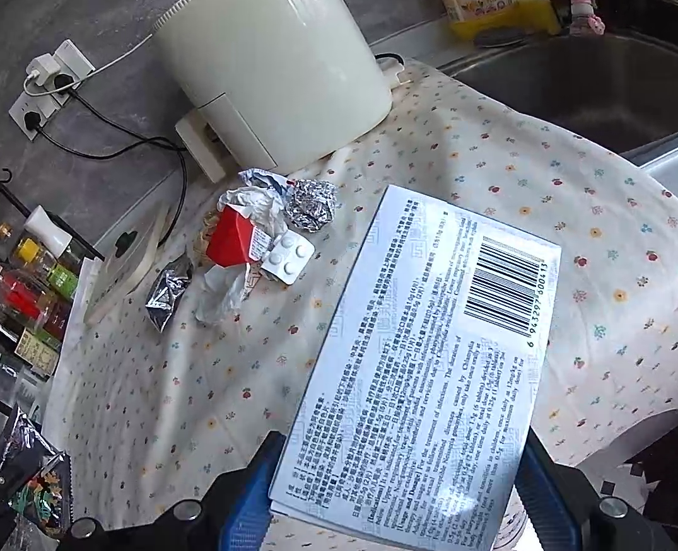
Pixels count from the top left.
Query: What's the length of the vector from the floral cloth at 619,253 to point 665,398, in cm? Format: JSON
Result: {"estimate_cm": 15.8}
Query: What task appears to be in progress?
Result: Picking up or moving a printed package.
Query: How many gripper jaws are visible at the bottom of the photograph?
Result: Two gripper jaws are visible.
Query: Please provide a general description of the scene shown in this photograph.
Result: The photograph shows a kitchen counter covered with a patterned cloth, with a cream-coloured appliance near the wall and a sink in the upper right corner. A white printed package is in the foreground between the gripper's jaws, and a small pile of crumpled foil, paper, a red item and a blister pack lies behind it. Bottles and other containers are visible along the left edge.
